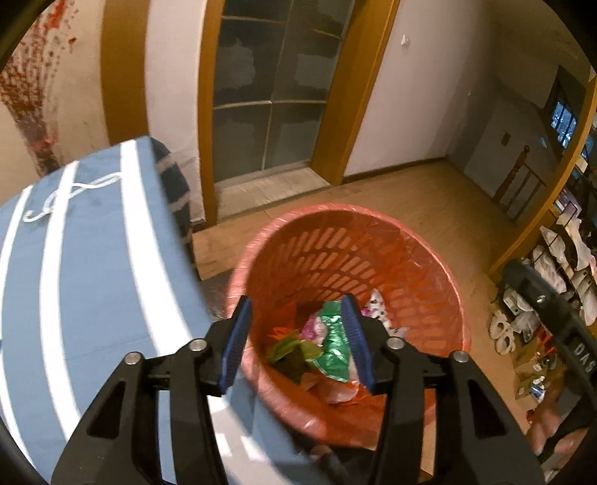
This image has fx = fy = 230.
the crumpled green plastic bag camera range: 26.0 centimeters
the point at column 305, row 398 observed depth: 16.5 centimeters
the red slotted waste basket at column 372, row 238 camera depth: 32.5 centimeters
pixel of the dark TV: not in the image
